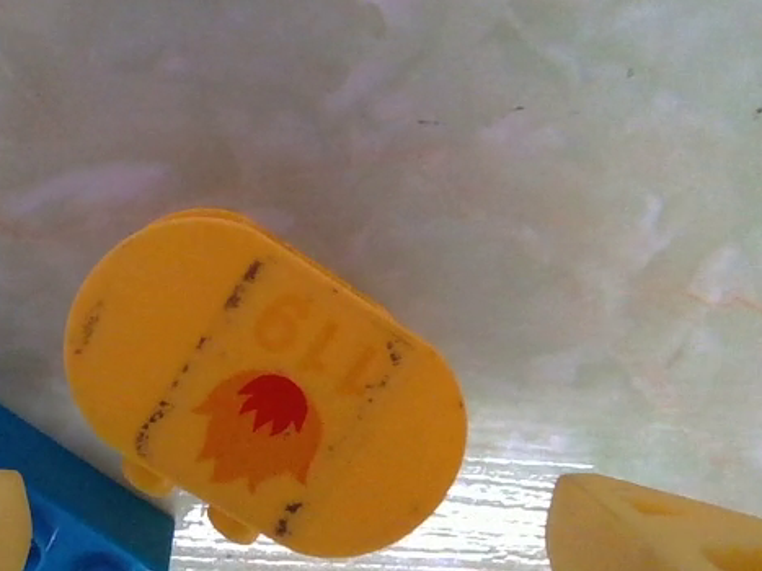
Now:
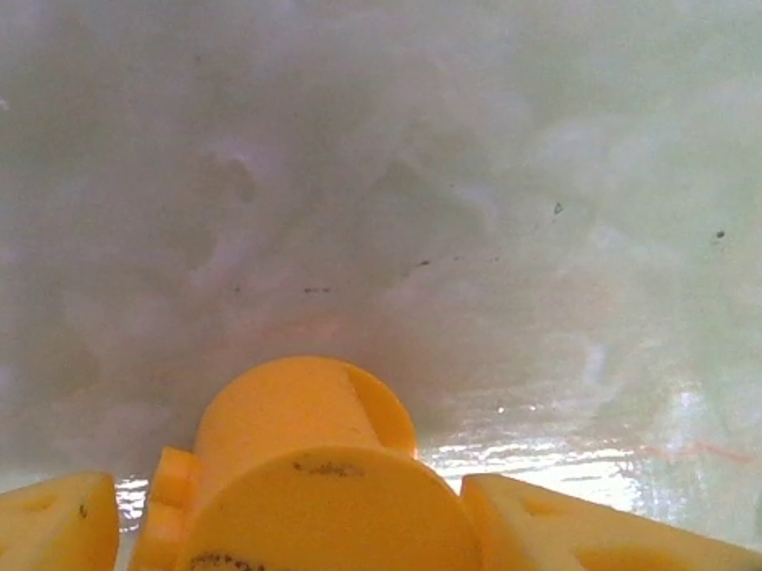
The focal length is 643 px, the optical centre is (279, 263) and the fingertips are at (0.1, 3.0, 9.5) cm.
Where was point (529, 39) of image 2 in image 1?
out of view
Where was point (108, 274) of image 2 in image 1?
[258, 90]
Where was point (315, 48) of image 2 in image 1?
out of view
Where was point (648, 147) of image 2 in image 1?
[704, 29]
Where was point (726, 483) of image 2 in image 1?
[757, 336]
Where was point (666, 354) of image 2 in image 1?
[712, 212]
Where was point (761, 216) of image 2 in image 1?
out of view
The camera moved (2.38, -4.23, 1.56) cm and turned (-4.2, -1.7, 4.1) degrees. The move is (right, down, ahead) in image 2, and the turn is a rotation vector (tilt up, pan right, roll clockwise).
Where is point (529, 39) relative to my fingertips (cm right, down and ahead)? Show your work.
Same point in image 1: out of view, so can't triangulate
Depth ≈ 9.8 cm
Right of the camera = (x - centre x) · depth / focal length = (529 - 279) · 9.8 / 643 = 3.8 cm
Down from the camera = (y - centre y) · depth / focal length = (39 - 263) · 9.8 / 643 = -3.4 cm
Offset = (right, down, depth) - fingertips = (3.8, -3.4, 9.8) - (0.1, 3.0, 9.5) = (3.7, -6.4, 0.3) cm
Between the fingers? no
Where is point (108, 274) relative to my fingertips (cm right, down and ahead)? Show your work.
Same point in image 1: (258, 90)
Lens distortion: small
Corrected for the turn = (258, 90) rotated by (4.2, 1.7, -4.1) degrees = (263, 40)
Parallax in y = 40 - 274 = -234 px
Pixels from centre = 40 - 263 = -223 px
Depth = (focal length · move down - pixels from centre · move ahead) / parallax = (643 · (-4.23) - (-223) · 1.56) / (-234) = (-2719.89 - (-347.88)) / (-234) = -2372.01 / (-234) = 10.1 cm
Right of the camera = (x - centre x) · depth / focal length = (108 - 279) · 10.1 / 643 = -2.7 cm
Down from the camera = (y - centre y) · depth / focal length = (274 - 263) · 10.1 / 643 = 0.2 cm
Offset = (right, down, depth) - fingertips = (-2.7, 0.2, 10.1) - (0.1, 3.0, 9.5) = (-2.8, -2.8, 0.6) cm
Between the fingers? no
